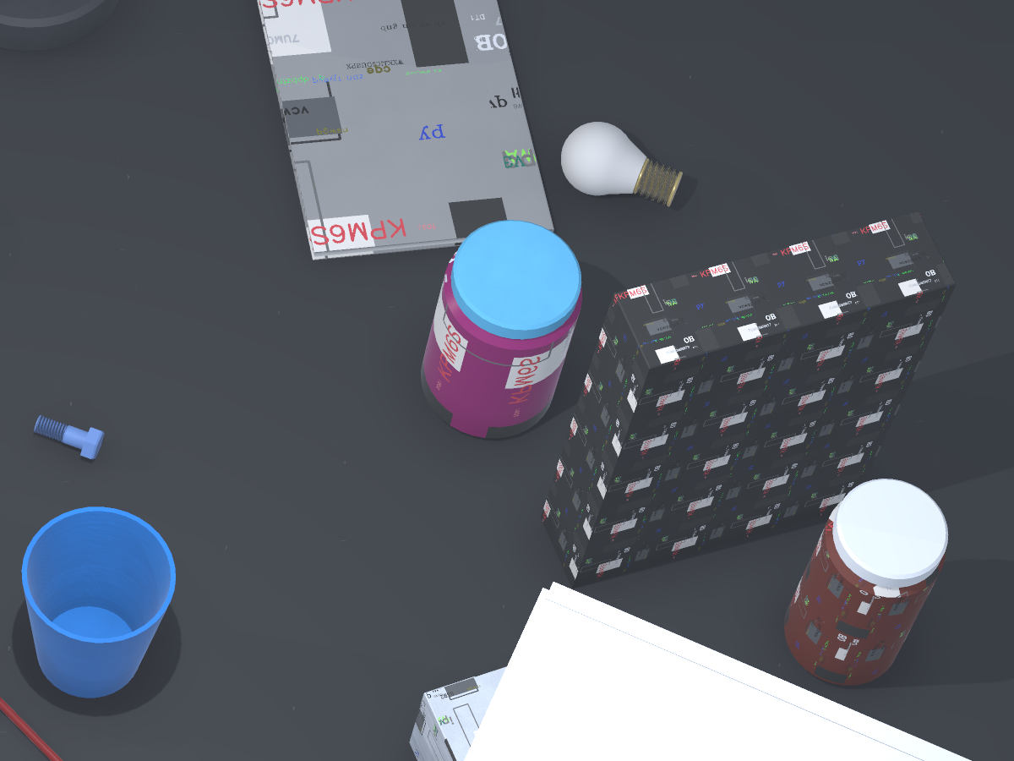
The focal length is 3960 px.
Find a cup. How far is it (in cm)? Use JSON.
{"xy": [95, 597], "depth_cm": 243.2}
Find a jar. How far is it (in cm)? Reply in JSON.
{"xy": [502, 329], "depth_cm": 243.5}
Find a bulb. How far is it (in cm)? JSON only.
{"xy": [613, 164], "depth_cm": 262.0}
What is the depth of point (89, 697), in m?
2.411
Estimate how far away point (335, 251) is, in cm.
259.7
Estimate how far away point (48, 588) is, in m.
2.400
